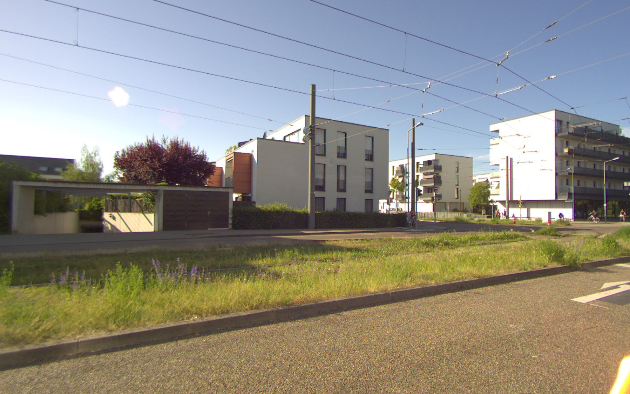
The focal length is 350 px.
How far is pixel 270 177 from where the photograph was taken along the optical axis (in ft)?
90.0

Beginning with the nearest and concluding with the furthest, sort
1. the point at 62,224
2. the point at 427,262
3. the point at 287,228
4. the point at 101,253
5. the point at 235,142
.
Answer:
the point at 427,262, the point at 101,253, the point at 287,228, the point at 62,224, the point at 235,142

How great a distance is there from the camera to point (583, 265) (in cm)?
822

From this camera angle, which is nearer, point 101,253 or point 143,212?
point 101,253

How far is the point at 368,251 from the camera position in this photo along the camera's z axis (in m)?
11.3

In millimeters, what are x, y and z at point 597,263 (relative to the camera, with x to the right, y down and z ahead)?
(7010, 1592, 8505)

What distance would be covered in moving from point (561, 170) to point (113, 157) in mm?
58869

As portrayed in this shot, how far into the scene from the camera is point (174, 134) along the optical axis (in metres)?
28.6

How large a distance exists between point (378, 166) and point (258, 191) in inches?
497

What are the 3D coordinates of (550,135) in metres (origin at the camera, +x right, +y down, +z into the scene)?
(36.20, -9.14, 52.85)

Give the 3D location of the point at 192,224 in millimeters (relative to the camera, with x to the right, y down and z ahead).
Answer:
(-7427, 1611, 21000)

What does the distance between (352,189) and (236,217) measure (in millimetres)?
12857

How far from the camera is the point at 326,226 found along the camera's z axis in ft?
80.1

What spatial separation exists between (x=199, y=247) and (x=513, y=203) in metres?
61.6

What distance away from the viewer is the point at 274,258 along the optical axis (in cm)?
963

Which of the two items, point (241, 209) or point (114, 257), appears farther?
point (241, 209)

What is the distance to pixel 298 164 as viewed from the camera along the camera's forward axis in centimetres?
2878

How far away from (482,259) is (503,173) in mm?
59051

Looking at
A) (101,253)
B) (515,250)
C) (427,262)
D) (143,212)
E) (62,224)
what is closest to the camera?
(427,262)

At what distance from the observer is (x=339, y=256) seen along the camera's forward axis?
10002 mm

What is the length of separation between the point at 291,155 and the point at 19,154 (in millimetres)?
58247

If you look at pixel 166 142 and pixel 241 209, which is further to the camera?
pixel 166 142

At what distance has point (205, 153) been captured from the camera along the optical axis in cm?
2866
